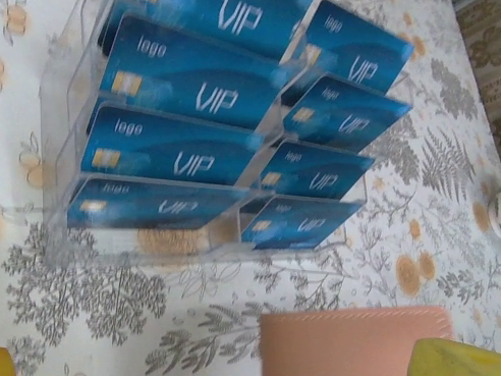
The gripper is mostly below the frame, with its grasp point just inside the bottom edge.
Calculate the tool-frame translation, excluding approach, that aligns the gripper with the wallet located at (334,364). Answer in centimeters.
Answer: Right by 4.9cm / down by 4.6cm.
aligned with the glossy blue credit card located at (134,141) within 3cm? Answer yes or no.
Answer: No.
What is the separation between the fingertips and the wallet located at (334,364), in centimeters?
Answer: 8.0cm.
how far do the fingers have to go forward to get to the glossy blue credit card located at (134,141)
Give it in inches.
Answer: 3.8in.
